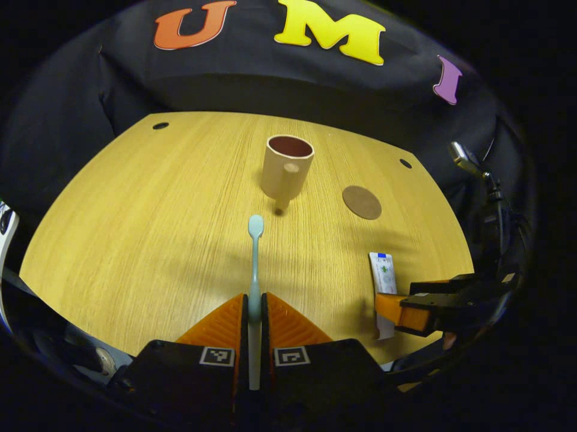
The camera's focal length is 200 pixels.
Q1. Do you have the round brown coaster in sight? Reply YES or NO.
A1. YES

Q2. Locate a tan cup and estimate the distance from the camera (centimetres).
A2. <286, 171>, 24cm

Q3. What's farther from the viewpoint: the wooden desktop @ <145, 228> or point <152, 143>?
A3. point <152, 143>

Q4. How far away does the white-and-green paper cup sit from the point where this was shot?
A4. no white-and-green paper cup in view

